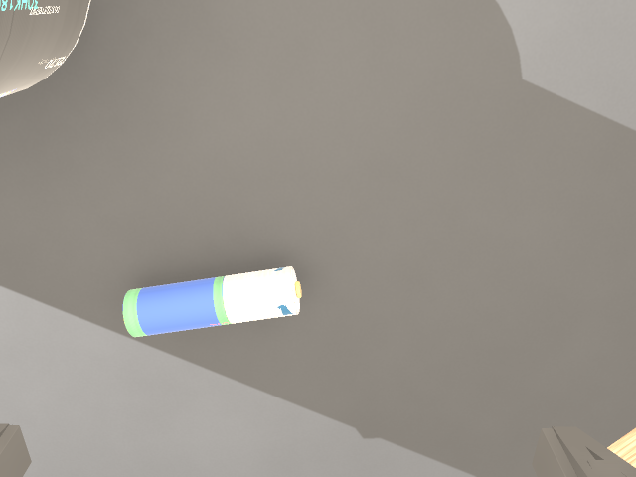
Q: Out of pixel (6, 9) and pixel (470, 74), which is closer in?
A: pixel (6, 9)
Q: How much more depth does pixel (86, 397) have than the battery at (212, 302)?
A: 3.1 centimetres
Q: I'd like the distance from the camera to pixel (303, 182).
A: 14.8 centimetres
Q: I want to know how far pixel (563, 267) is from the camera.
A: 16.0 centimetres
